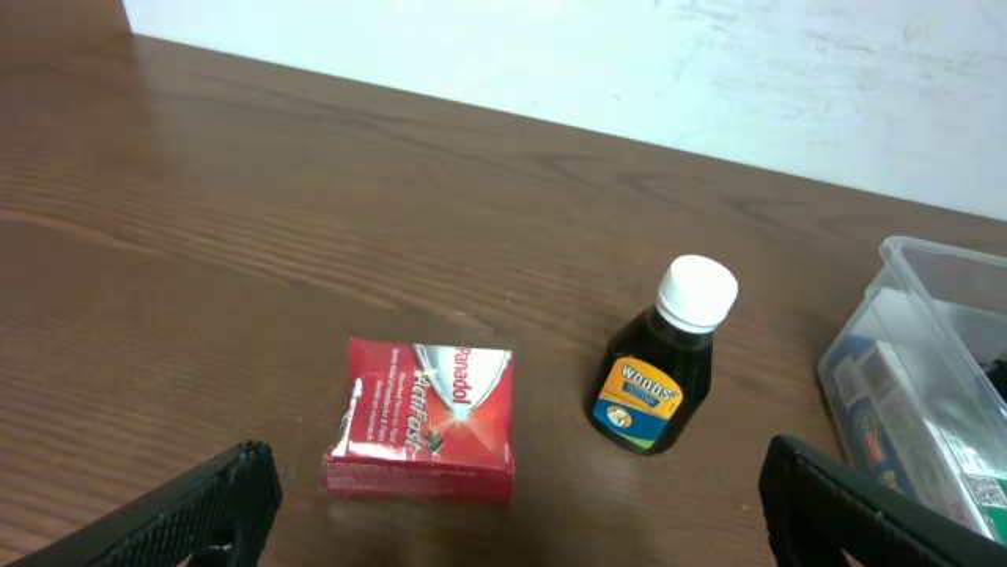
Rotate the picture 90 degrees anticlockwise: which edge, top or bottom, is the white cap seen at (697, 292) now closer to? Top
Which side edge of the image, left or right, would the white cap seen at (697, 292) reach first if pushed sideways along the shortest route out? Right
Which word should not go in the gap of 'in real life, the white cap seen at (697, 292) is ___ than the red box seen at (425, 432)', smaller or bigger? Bigger
